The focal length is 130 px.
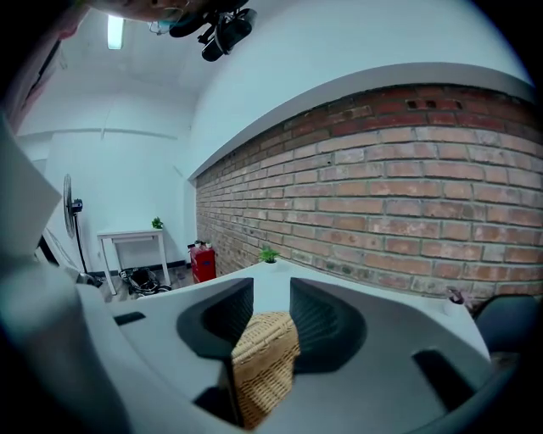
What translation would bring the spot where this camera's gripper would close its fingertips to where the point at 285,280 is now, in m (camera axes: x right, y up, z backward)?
(0.057, -0.183, -0.322)

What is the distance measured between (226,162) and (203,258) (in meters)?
0.99

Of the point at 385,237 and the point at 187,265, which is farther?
the point at 187,265

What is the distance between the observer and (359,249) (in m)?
0.38

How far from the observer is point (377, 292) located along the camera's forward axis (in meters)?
0.30

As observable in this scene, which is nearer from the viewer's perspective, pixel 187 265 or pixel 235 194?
pixel 235 194

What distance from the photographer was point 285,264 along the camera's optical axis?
0.56 m

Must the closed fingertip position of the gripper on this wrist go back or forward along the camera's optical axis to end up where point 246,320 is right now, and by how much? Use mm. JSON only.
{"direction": "back", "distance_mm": 18}

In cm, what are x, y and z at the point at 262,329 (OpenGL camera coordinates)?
(-1.3, -17.3, -15.4)

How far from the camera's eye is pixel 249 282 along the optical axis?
0.10 m

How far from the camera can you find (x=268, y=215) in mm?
679

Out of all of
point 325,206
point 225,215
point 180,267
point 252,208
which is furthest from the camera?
point 180,267

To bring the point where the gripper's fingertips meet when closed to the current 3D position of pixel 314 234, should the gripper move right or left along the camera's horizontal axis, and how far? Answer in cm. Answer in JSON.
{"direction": "right", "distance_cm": 17.8}

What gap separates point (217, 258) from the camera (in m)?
1.23

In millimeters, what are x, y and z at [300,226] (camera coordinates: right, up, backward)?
(125, -53, -540)

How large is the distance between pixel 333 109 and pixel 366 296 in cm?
61.3

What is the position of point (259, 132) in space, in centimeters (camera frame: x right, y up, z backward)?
(-6.8, 45.2, -63.6)

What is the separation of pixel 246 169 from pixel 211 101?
1023mm

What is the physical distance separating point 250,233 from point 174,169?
5.809ft

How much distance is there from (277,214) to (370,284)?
1.592 feet

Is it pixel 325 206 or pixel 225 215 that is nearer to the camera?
pixel 325 206

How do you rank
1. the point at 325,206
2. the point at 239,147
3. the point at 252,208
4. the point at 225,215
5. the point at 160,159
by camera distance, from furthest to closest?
1. the point at 160,159
2. the point at 225,215
3. the point at 239,147
4. the point at 252,208
5. the point at 325,206

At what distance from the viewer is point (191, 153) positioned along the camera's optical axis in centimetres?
150.8

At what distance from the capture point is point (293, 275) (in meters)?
0.46

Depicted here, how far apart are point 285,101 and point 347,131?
0.26 m

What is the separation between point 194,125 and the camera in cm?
150.1

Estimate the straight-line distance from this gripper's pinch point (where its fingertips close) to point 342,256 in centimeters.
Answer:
41.6
